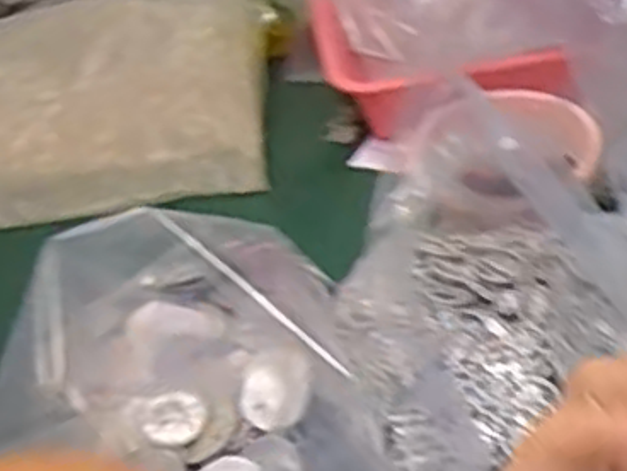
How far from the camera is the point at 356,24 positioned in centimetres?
93.4

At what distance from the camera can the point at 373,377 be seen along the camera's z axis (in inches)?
21.92

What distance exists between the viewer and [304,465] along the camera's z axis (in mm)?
574

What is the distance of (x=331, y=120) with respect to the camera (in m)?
0.971

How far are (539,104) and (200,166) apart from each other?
30.7 centimetres

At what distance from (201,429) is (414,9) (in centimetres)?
47.2

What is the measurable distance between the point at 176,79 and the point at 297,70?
0.145m

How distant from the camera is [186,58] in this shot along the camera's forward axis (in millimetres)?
929

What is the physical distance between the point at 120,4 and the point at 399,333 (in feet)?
1.819

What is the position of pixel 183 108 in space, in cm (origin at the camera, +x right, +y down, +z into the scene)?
(-10.5, -11.0, 92.4)

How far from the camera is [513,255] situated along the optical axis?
585 mm

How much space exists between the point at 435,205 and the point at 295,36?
0.427 metres

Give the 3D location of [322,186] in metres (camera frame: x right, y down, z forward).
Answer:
(0.013, -0.044, 0.932)

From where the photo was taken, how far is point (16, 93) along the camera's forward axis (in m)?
0.967

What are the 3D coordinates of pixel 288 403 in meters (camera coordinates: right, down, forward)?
(-0.011, 0.095, 0.577)

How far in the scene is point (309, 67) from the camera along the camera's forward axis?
3.368ft

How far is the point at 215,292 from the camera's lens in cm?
66.3

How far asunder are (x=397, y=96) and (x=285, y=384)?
387mm
